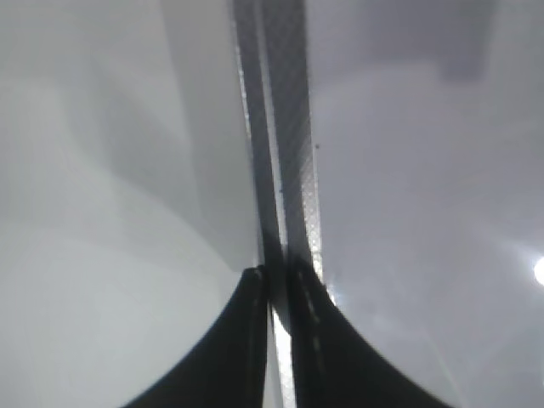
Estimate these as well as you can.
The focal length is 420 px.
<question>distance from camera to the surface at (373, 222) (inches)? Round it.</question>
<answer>Around 5 inches.</answer>
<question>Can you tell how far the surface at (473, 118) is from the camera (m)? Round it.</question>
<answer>Around 0.11 meters.</answer>
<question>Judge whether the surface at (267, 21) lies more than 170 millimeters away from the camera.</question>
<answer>No.</answer>
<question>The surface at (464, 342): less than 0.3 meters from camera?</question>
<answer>Yes.</answer>
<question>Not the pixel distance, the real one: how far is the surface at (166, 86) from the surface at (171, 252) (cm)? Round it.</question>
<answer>Around 5 centimeters.</answer>
